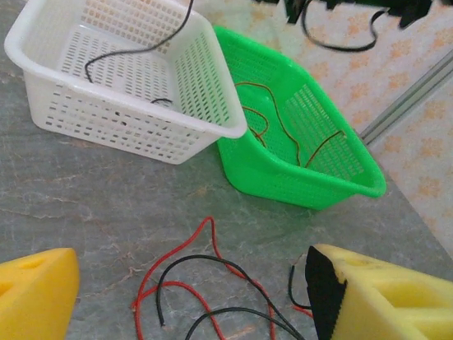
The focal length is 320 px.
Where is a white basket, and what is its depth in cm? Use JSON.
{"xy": [108, 114], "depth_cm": 33.3}
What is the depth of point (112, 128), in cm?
35.8
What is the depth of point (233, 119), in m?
0.390
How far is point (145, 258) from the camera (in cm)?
32.2
